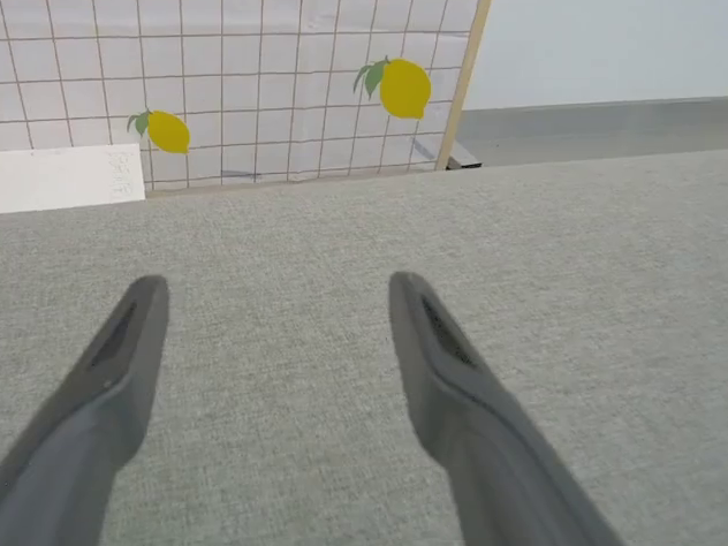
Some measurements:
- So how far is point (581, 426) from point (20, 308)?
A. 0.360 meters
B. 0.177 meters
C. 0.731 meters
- B
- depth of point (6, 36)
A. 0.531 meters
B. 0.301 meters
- A
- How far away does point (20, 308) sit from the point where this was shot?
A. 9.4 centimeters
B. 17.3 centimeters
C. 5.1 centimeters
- B
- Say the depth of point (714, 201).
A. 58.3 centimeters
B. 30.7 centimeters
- B
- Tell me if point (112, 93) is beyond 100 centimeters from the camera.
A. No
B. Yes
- A
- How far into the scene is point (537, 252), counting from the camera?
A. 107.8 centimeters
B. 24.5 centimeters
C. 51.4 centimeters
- B
